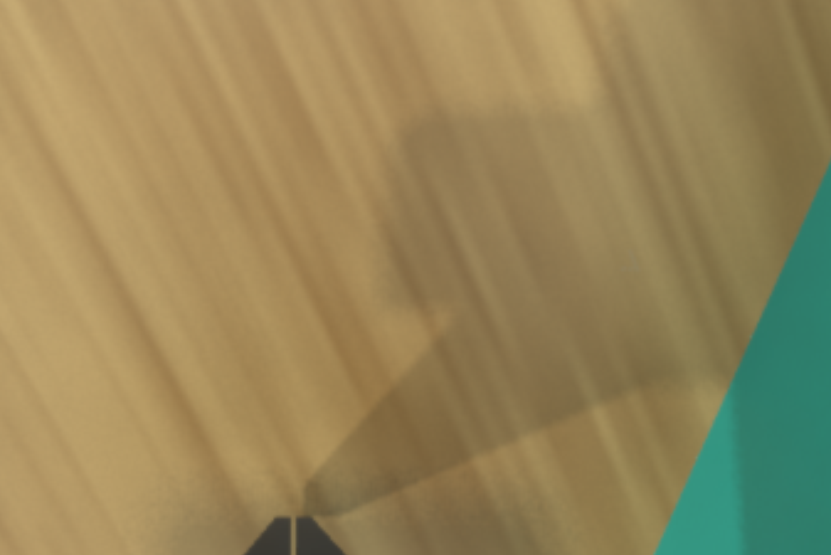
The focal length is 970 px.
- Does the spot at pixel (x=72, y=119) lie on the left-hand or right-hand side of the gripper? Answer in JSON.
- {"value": "left"}
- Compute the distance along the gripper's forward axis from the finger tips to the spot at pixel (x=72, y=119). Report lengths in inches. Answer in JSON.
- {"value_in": 0.3}
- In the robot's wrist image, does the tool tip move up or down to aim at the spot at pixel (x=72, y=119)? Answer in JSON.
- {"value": "up"}
